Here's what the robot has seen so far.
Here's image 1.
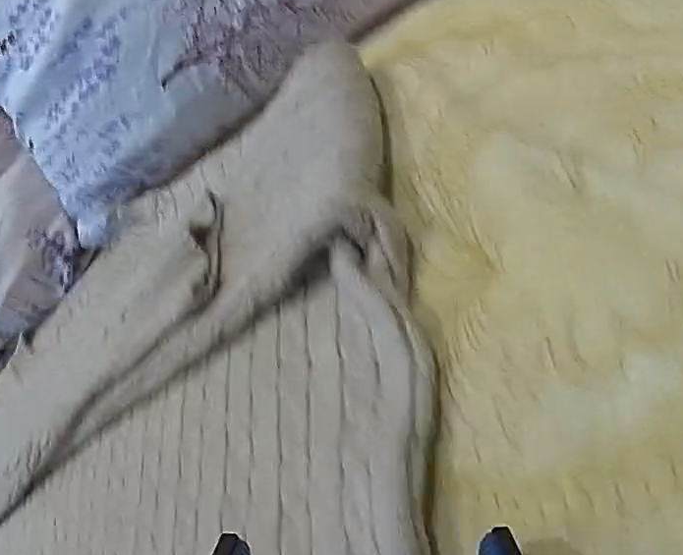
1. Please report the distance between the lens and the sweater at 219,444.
Approximately 208 mm.
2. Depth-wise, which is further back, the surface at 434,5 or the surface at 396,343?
the surface at 434,5
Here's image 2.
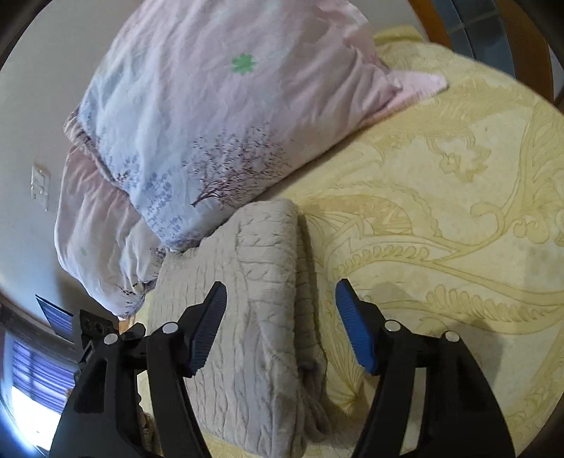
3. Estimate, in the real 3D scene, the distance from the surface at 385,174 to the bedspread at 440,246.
About 79 mm, straight-line.
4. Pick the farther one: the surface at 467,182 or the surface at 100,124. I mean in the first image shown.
Farther: the surface at 100,124
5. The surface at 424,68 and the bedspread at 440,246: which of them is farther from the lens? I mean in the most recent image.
The surface at 424,68 sits farther back.
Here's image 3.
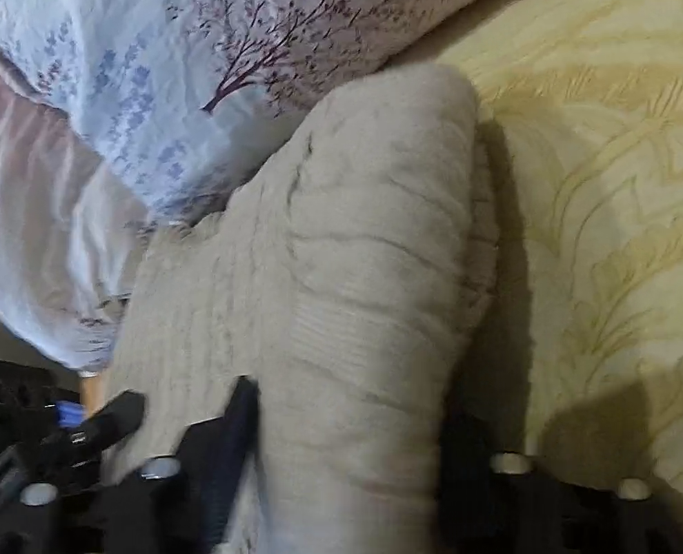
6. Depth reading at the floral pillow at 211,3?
I'd say 151 mm.
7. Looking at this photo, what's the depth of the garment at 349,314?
The camera is 91 mm from the garment at 349,314.
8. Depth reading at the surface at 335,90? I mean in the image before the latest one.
The camera is 175 mm from the surface at 335,90.
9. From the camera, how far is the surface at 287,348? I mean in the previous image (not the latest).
Maybe 117 mm.
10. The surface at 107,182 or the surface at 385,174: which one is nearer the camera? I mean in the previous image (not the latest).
The surface at 385,174.
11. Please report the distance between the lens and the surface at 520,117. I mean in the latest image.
I'd estimate 126 mm.
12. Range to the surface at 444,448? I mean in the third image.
The depth is 85 mm.
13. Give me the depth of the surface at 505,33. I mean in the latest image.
Roughly 138 mm.
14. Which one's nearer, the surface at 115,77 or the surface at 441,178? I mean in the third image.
the surface at 441,178
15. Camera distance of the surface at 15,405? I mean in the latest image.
It's 211 mm away.
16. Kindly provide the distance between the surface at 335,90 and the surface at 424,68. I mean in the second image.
It comes to 142 mm.
